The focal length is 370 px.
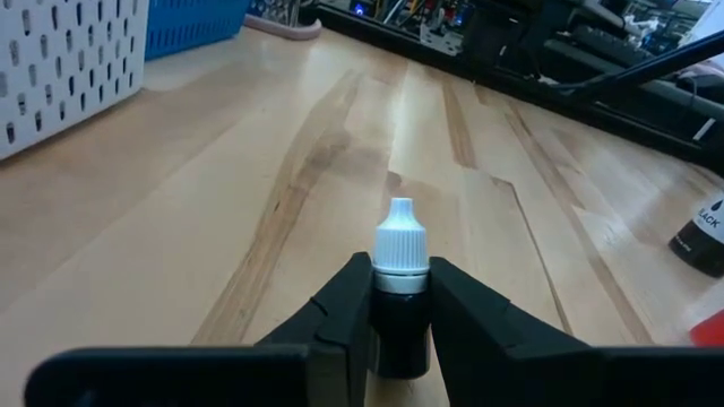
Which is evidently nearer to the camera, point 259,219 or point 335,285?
point 335,285

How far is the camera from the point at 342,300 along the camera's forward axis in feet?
0.250

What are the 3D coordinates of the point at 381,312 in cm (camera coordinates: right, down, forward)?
(0.4, 2.6, 9.2)

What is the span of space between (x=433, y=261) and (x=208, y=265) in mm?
78

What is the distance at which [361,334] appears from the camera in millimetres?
75

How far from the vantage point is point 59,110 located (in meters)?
0.149

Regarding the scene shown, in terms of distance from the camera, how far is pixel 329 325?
0.215 ft

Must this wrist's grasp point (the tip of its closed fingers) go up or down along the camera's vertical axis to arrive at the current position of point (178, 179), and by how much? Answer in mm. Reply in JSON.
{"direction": "up", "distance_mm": 31}

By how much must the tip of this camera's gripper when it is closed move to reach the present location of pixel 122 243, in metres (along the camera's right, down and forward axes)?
(-0.092, -0.007, 0.013)

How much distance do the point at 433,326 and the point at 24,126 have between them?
0.535 ft

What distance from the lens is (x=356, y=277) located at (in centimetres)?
8.9

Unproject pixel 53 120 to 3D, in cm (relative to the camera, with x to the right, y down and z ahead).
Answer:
(-12.7, -3.5, 14.8)

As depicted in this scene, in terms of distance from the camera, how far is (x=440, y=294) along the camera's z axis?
87 mm

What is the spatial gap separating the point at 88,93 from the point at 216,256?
102 mm

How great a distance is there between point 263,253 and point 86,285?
0.178ft

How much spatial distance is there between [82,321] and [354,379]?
8.3 cm

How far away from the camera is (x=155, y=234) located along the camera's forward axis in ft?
0.426

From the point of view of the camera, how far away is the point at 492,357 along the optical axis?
0.061 meters

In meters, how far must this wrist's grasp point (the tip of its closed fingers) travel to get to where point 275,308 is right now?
0.044

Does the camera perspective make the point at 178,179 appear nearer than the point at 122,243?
No

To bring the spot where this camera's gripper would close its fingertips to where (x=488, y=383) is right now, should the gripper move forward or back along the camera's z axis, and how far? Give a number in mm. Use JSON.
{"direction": "back", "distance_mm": 47}

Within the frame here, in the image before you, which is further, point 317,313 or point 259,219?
point 259,219

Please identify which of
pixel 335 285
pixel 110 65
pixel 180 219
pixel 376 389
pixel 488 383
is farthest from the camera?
pixel 110 65

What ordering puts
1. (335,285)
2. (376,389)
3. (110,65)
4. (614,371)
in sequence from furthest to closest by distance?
1. (110,65)
2. (376,389)
3. (335,285)
4. (614,371)

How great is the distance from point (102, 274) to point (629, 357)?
13.2cm

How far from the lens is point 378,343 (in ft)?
0.306

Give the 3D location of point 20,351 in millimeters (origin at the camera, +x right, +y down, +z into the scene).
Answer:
(-86, 36, 90)
